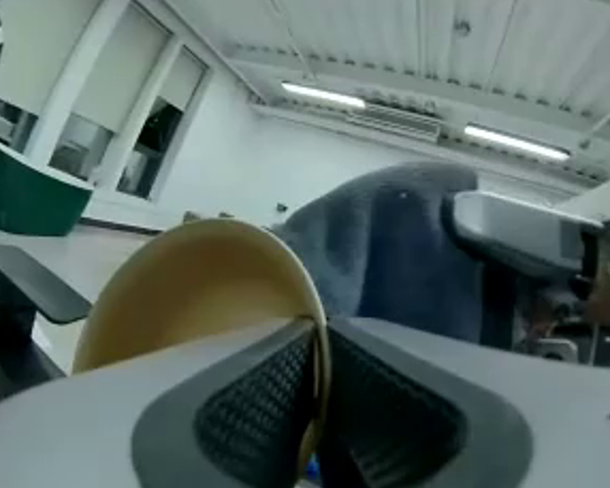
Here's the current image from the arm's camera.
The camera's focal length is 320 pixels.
Q1. i need the depth for the surface at x=564, y=75
A1. 215 cm

Q2. Judging from the image, how far is the surface at x=50, y=199 from the surface at x=564, y=75?
A2. 471 cm

Q3. Depth of the surface at x=62, y=154 from the viewer?
A3. 301 cm

Q4. Estimate how far the surface at x=237, y=103 lies from the surface at x=506, y=188 in the physical scene.
A4. 436 cm

Q5. Estimate the camera's range to the surface at x=562, y=133.
A5. 291 cm

Q6. Camera-to-surface at x=286, y=99 range?
A6. 464 cm

Q7. Given the surface at x=50, y=199 and the surface at x=237, y=103, return the one closer to the camera.
A7. The surface at x=50, y=199

